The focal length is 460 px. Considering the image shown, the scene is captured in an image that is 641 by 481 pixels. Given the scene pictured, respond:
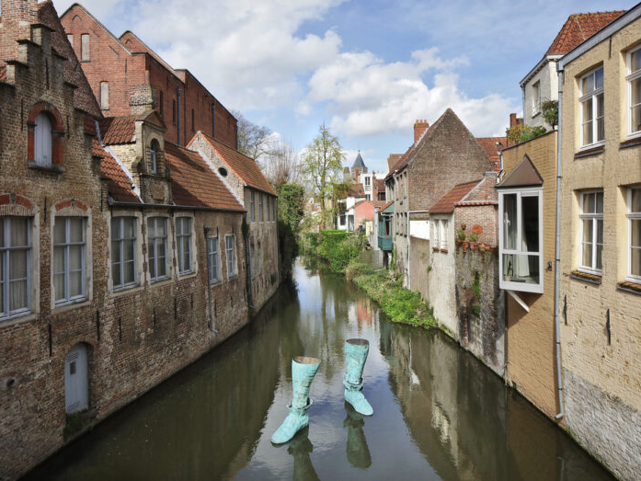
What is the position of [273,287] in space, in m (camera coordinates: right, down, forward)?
(-2.61, 2.61, 25.78)

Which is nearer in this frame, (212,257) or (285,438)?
(285,438)

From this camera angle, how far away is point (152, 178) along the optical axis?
11.5 m

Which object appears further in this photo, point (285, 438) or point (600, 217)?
point (285, 438)

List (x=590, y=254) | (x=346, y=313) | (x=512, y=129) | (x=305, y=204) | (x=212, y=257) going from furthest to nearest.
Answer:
(x=305, y=204) → (x=346, y=313) → (x=212, y=257) → (x=512, y=129) → (x=590, y=254)

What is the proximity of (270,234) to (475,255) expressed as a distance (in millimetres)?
14728

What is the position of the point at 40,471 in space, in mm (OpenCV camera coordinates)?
(-4424, 3653, 7344)

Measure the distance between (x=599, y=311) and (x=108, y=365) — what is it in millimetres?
9006

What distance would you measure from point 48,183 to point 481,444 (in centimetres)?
923

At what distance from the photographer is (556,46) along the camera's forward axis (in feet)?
43.6

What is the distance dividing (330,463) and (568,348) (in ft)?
15.4

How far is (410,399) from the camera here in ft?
37.0

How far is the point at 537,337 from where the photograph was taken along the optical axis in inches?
370

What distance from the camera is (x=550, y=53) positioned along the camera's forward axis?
13.3m

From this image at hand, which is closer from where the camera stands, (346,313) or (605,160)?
(605,160)

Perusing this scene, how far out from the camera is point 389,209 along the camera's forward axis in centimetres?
2853

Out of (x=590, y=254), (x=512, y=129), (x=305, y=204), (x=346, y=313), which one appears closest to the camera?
(x=590, y=254)

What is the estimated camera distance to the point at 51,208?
7.97 m

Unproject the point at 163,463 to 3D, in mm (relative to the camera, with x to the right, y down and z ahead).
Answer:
(-2763, 3910, 8151)

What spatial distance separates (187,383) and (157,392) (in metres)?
0.91

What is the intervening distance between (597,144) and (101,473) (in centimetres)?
962

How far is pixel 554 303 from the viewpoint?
8691 mm

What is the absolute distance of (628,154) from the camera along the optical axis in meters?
6.57
